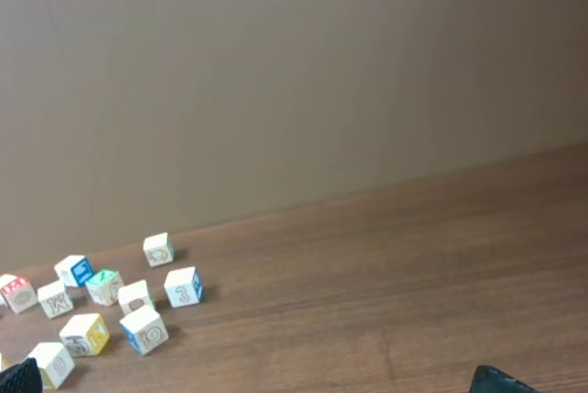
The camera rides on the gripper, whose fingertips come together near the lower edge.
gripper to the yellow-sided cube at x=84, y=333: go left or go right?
Left for the yellow-sided cube at x=84, y=333.
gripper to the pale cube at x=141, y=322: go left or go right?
Left for the pale cube at x=141, y=322.
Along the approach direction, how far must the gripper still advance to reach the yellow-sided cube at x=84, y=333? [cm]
26.3 cm in the pointing direction.
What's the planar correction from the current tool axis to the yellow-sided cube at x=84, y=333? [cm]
Move 16.2 cm to the left and 19.5 cm down.
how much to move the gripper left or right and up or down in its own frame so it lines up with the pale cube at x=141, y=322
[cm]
In the gripper frame, pointing the fingers straight at the pale cube at x=141, y=322 calls for a shift of 10.5 cm to the left and 18.0 cm down.
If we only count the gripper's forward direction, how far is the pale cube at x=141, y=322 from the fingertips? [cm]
About 26.0 cm.
